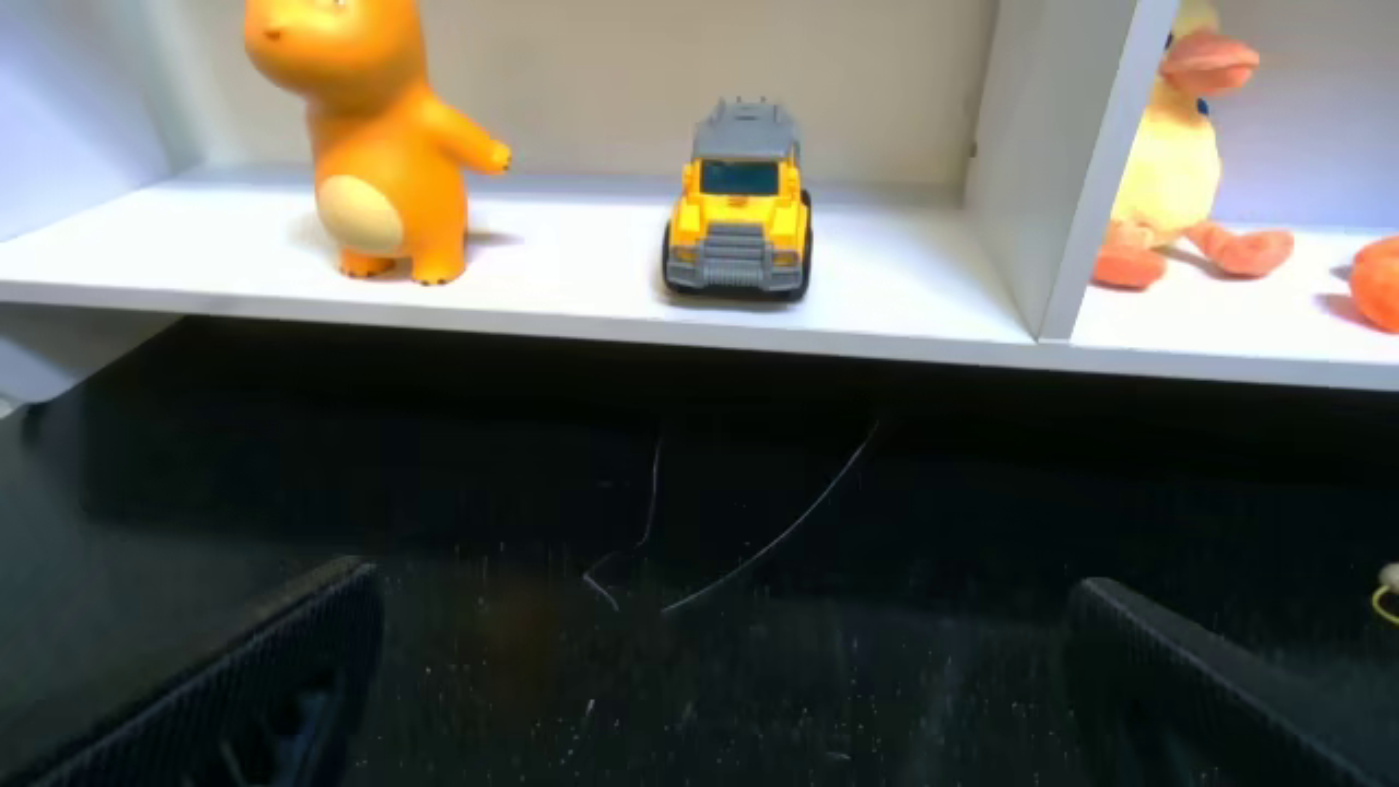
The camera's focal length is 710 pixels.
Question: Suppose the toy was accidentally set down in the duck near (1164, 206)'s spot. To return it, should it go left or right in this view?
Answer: left

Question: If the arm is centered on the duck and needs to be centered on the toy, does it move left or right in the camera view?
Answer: left

